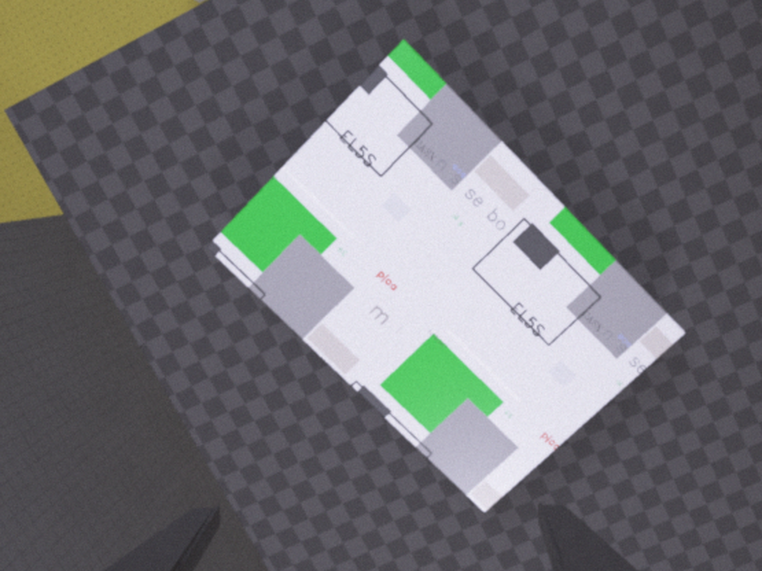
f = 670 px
- What's the left-right separation from the fingertips to the box seen at (x=444, y=280) in mm? No need to be exact.
- Just about 19 millimeters right.
- How big is the gap between the gripper tips and the spot at pixel (x=624, y=153) in mm? No need to be exact.
- Looks like 386 millimeters.
- My fingers vs the spot at pixel (x=640, y=379): how far apart, left to right in mm? No need to be exact.
- From here, 166 millimeters right.
- From the tips of the fingers, how far forward along the approach axis is the box seen at (x=444, y=280) in mm? No need to be exact.
- Roughly 299 millimeters.
- How far should you strafe to line up with the spot at pixel (x=341, y=483) in mm? No need to be exact.
- 59 millimeters left or so.
- Does the TCP fall short of the spot at pixel (x=341, y=483) after 100 millimeters along its heading?
- Yes.
